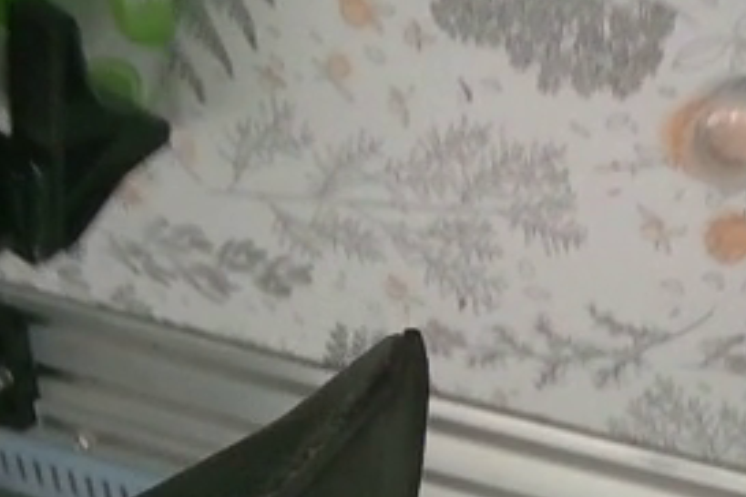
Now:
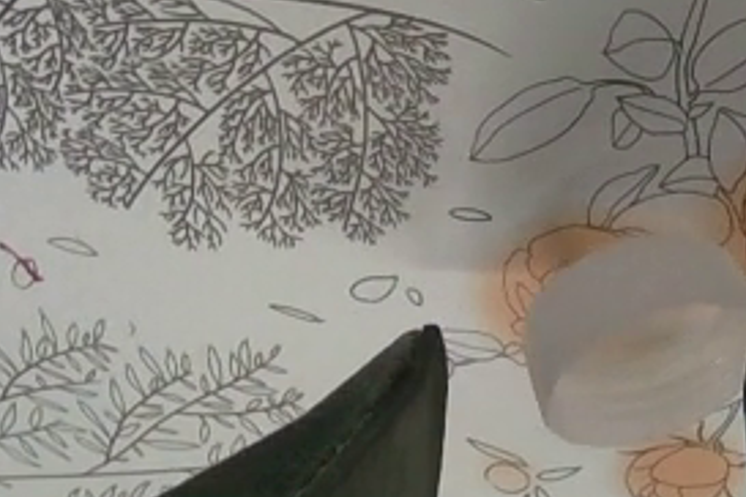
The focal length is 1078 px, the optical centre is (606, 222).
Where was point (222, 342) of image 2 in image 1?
[541, 141]
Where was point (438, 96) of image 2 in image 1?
[667, 38]
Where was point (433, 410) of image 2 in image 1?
on the gripper
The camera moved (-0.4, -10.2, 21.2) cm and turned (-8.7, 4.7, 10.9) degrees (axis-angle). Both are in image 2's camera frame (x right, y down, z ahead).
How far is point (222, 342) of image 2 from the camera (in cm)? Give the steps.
In image 1: (541, 141)
Lens distortion: small
With the camera's turn undone = (541, 141) rotated by (8.7, -4.7, -10.9) degrees = (419, -4)
Parallax in y = -4 − 342 = -346 px
Pixels from centre = -4 − 222 = -226 px
Depth = (focal length × move down − pixels from centre × move ahead) ÷ parallax = (1078 × (-10.2) − (-226) × 21.2) ÷ (-346) = (-10995.6 − (-4791.2)) ÷ (-346) = -6204.4 ÷ (-346) = 17.9 cm
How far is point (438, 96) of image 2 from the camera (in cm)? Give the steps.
In image 1: (667, 38)
Lens distortion: small
With the camera's turn undone = (667, 38) rotated by (8.7, -4.7, -10.9) degrees = (526, -136)
Parallax in y = -136 − 96 = -232 px
Pixels from centre = -136 − 222 = -358 px
Depth = (focal length × move down − pixels from centre × move ahead) ÷ parallax = (1078 × (-10.2) − (-358) × 21.2) ÷ (-232) = (-10995.6 − (-7589.6)) ÷ (-232) = -3406 ÷ (-232) = 14.7 cm
